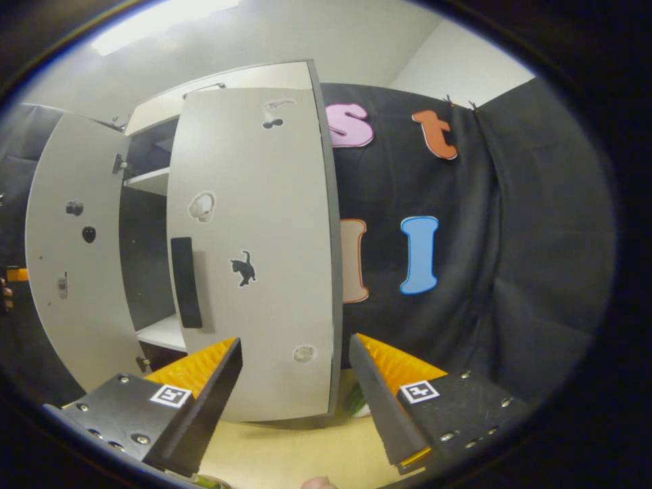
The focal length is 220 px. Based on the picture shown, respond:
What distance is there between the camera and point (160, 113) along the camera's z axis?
356 mm

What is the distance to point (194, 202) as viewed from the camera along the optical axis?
1.049 ft

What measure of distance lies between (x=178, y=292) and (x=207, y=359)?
251 millimetres

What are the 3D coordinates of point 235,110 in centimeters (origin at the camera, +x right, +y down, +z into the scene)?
(-16.6, -30.7, 33.2)

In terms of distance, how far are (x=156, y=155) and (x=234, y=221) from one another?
0.495m

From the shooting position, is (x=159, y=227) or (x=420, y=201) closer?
(x=159, y=227)

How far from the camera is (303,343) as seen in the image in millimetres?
368

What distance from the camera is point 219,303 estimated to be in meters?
0.334

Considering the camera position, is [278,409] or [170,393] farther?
[278,409]

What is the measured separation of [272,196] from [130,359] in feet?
1.869

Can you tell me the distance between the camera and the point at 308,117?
14.28 inches

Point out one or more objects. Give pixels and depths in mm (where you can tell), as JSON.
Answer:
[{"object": "plain white ceiling", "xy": [292, 41]}, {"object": "handle", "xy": [185, 282], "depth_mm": 293}, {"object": "bright strip light", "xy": [163, 24]}]

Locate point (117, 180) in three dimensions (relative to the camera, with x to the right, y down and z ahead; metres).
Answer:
(-0.507, -0.193, 0.336)

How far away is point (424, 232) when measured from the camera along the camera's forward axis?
0.765m

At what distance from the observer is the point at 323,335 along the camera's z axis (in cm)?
37.4

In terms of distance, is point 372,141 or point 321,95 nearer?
point 321,95

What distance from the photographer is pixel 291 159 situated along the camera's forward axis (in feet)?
1.165

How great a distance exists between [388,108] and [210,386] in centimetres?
109.3
